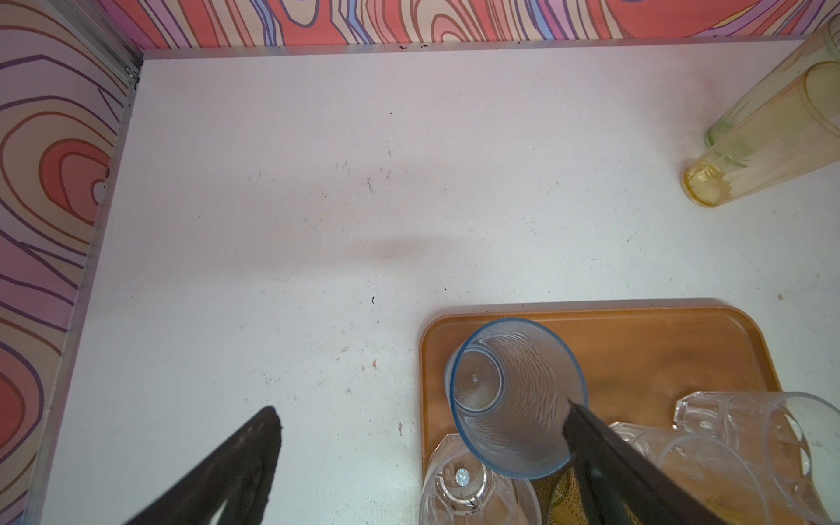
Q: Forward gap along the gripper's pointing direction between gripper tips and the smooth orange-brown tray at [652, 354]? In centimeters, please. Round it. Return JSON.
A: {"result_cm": 18}
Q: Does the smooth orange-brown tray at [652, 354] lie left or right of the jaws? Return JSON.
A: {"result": "right"}
